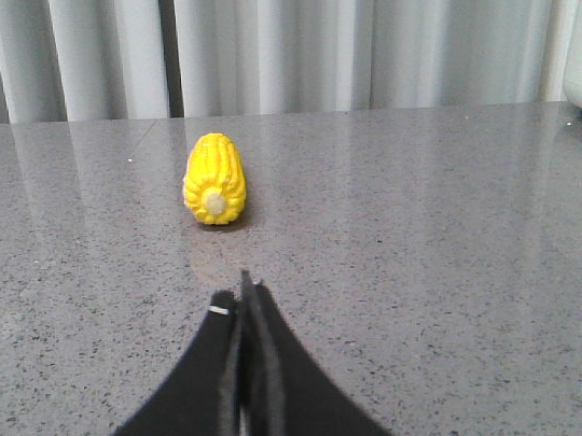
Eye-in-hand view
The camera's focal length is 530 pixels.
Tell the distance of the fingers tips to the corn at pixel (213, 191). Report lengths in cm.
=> 27.7
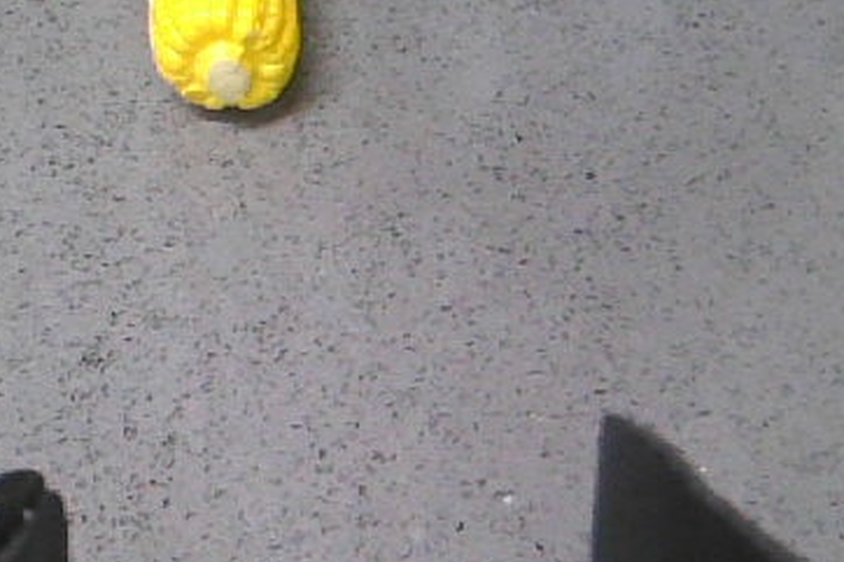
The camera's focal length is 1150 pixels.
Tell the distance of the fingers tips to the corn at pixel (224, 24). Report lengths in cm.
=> 26.1
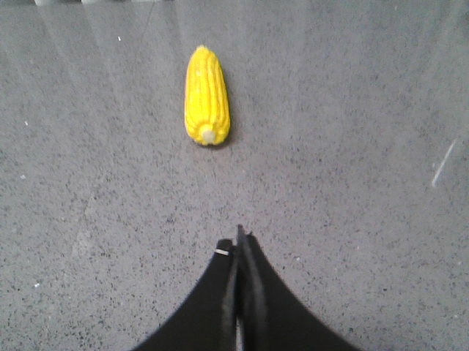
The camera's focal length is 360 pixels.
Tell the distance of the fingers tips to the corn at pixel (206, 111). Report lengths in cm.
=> 27.9
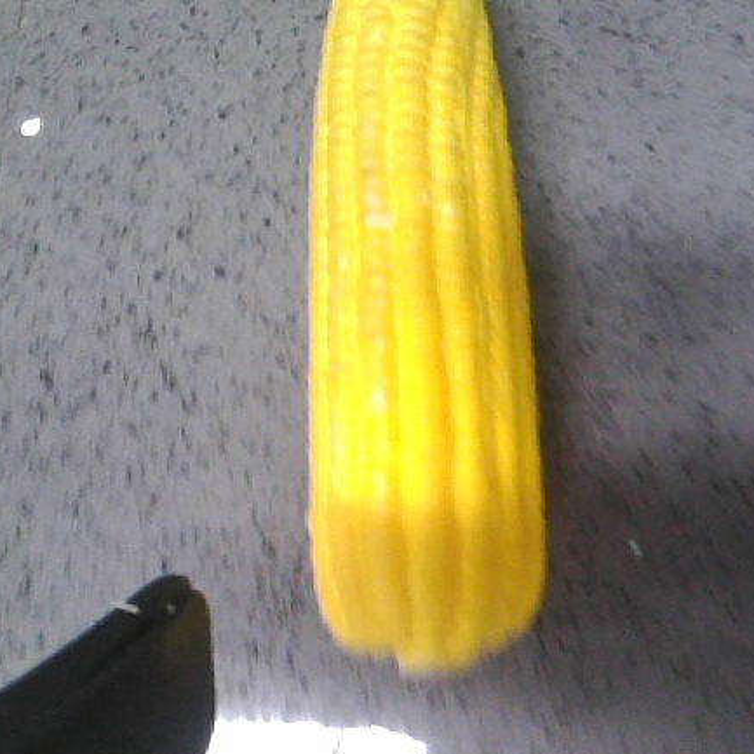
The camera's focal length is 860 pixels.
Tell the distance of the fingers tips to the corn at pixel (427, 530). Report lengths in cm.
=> 5.0
